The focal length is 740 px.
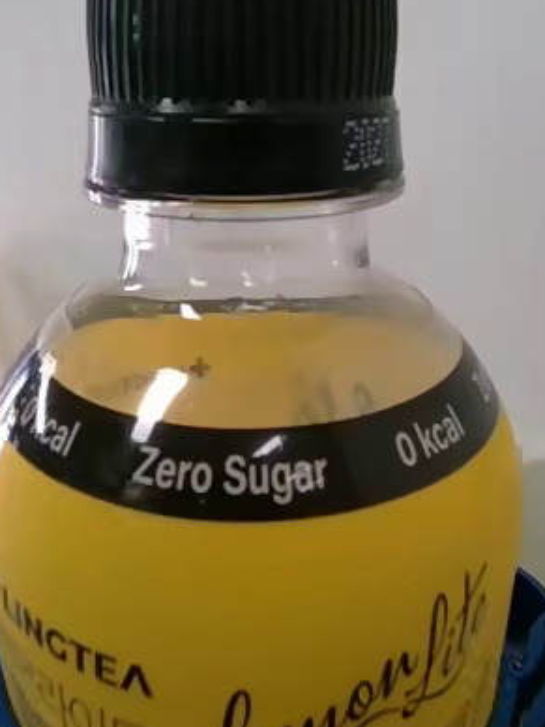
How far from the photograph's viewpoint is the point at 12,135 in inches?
28.63

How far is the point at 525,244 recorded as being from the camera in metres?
0.378

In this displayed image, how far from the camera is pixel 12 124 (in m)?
0.720

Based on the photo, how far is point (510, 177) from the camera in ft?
1.212

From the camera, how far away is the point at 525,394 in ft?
1.346

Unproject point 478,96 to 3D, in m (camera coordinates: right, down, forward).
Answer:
(0.105, -0.136, 0.365)

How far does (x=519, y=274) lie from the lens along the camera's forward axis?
0.386 meters

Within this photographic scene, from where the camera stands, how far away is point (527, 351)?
40.1 cm

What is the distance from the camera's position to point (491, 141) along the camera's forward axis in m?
0.370

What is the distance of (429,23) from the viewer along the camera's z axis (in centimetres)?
36.9

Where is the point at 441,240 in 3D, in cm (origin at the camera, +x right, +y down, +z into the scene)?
(9.5, -7.0, 41.4)
